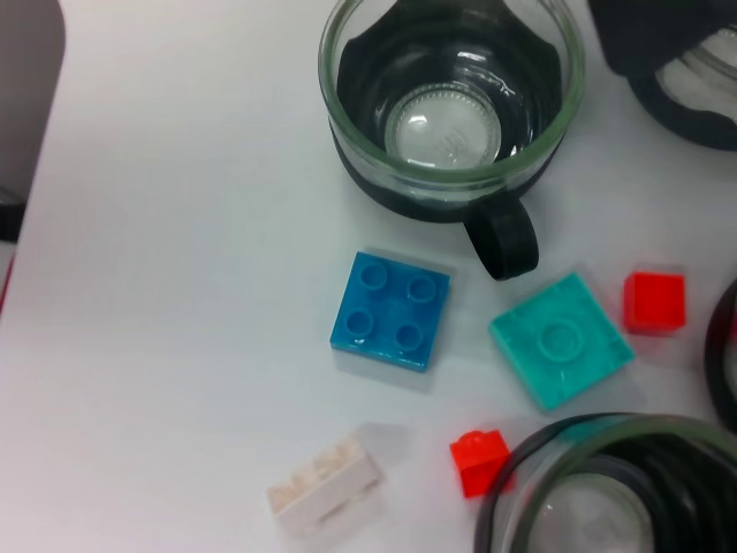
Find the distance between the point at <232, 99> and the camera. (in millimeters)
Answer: About 250 millimeters.
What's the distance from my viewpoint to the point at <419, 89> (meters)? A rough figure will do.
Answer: Approximately 0.24 meters.
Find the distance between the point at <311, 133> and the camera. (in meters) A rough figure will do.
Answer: Close to 0.24 meters.
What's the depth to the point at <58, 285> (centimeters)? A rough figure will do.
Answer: Somewhere near 23 centimeters.
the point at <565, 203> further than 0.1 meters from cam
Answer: Yes
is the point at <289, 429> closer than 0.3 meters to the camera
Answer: Yes
